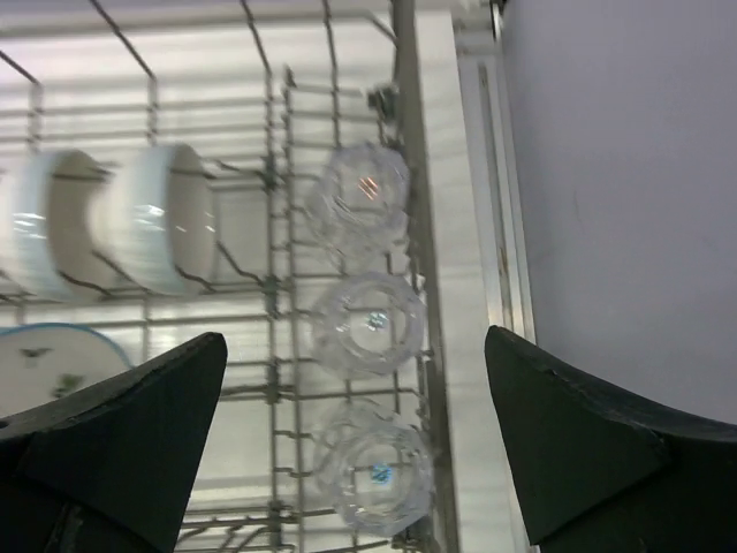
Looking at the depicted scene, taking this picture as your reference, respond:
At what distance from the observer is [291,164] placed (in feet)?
1.391

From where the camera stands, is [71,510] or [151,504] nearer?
[71,510]

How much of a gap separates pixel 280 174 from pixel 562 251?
25.6cm

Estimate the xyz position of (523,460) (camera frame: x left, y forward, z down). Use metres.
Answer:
(-0.038, 0.114, 0.045)

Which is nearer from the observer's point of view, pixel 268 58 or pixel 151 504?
pixel 151 504

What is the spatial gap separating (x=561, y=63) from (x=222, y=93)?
0.305 metres

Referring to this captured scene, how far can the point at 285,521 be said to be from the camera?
38.5 cm

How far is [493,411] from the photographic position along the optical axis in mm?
406

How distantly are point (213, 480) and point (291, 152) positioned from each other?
0.303 m

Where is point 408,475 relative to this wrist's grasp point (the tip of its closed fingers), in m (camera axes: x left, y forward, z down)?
(-0.029, 0.138, 0.104)

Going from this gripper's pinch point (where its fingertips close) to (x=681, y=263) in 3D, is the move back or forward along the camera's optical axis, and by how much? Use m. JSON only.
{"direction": "forward", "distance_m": 0.094}

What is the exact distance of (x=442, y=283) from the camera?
1.375 feet

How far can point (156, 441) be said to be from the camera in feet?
0.331

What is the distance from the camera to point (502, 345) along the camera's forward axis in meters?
0.131

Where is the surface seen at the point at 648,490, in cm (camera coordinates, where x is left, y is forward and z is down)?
(-3.9, 6.2, 2.9)

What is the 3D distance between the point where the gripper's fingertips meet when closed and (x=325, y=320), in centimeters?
15.8

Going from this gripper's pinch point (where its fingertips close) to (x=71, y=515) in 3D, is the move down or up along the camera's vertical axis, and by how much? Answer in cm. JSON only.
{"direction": "down", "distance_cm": 1.9}

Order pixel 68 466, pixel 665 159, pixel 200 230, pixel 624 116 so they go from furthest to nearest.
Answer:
pixel 200 230, pixel 624 116, pixel 665 159, pixel 68 466

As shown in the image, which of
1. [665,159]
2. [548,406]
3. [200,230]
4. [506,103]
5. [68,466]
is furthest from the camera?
[506,103]

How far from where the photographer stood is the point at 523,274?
43.3cm

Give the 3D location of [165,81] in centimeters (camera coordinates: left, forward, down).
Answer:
(20.0, 44.0, -19.4)

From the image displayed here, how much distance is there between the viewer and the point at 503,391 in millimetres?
130

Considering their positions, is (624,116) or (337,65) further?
(337,65)

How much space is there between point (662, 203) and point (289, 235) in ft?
0.940

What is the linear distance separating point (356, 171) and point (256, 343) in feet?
0.614

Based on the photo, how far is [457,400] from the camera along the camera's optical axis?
1.330 feet
